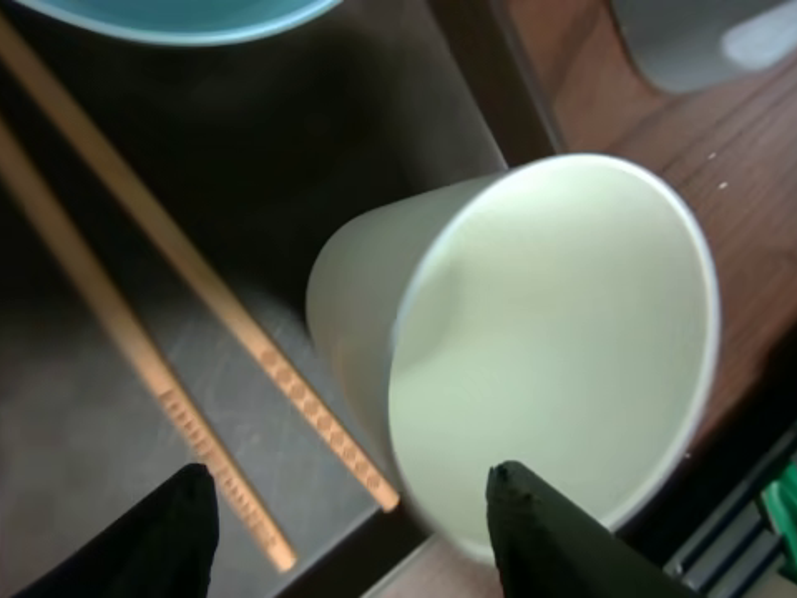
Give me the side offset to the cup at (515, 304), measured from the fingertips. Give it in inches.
From here, 1.9 inches right.
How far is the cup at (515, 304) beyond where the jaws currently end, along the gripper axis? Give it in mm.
It's 64 millimetres.
